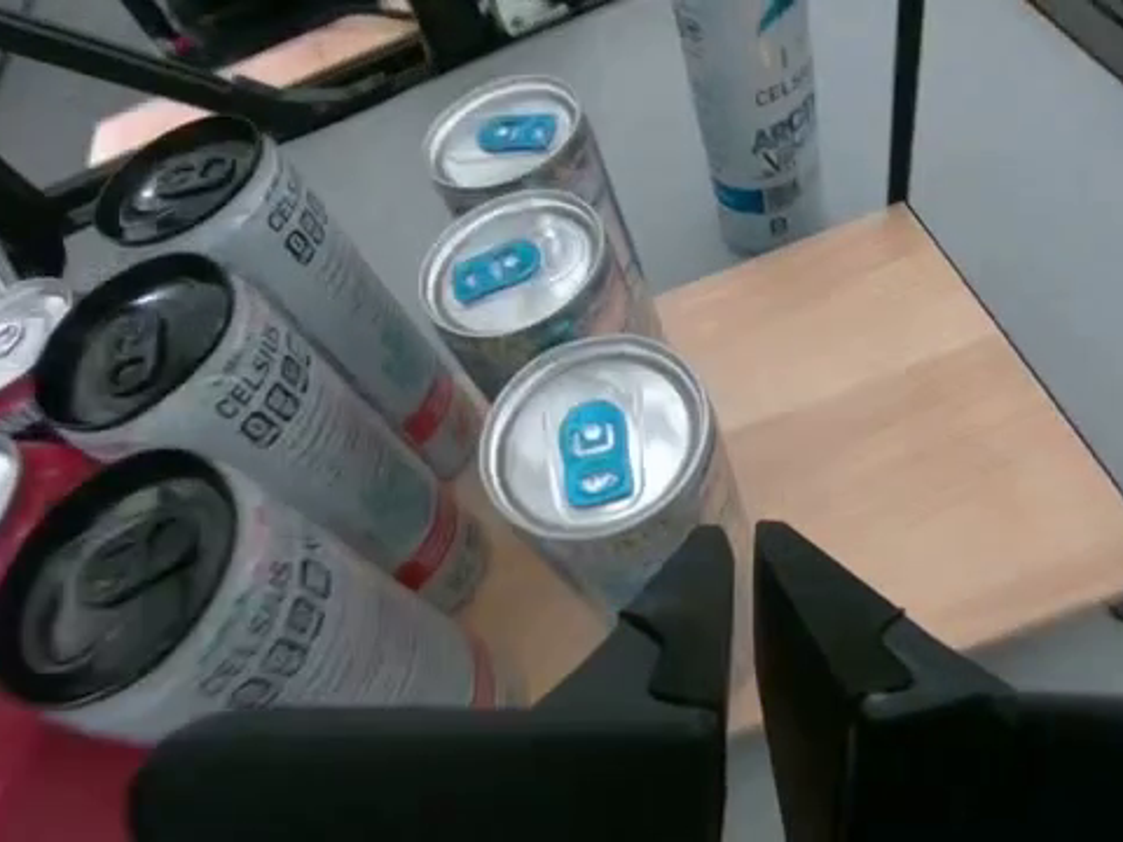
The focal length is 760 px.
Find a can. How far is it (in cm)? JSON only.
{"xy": [209, 197], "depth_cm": 21.6}
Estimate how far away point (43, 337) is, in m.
0.254
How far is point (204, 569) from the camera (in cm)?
14.6
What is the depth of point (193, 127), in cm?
23.4
